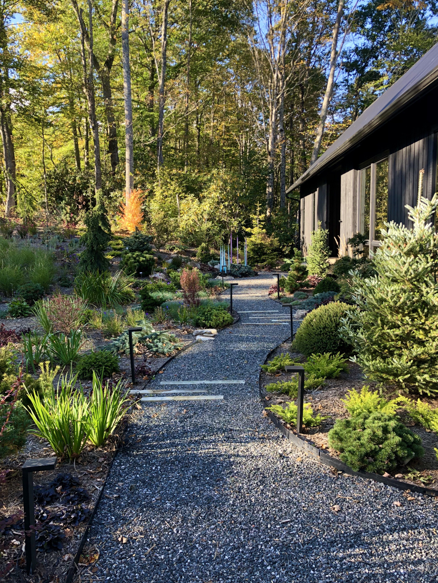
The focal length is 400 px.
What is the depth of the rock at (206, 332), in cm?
641.8
